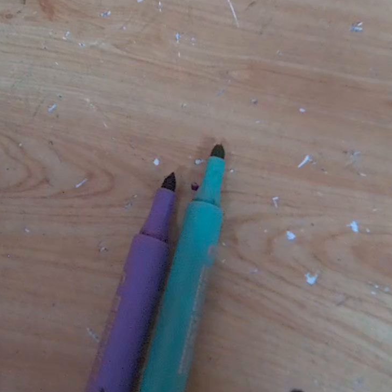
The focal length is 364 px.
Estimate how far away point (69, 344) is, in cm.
14.0
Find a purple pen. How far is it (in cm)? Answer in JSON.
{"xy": [136, 298], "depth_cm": 13.3}
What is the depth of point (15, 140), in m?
0.161
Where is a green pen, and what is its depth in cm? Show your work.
Pixel: (176, 320)
Edge pixels: (156, 323), (196, 332)
Size in pixels = √((196 - 156)² + (332 - 323)²) = 41 px
Actual size ≈ 1.5 cm
Distance = focal length × actual size / size in pixels = 364 × 1.5 / 41 = 13.3 cm
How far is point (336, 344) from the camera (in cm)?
14.1
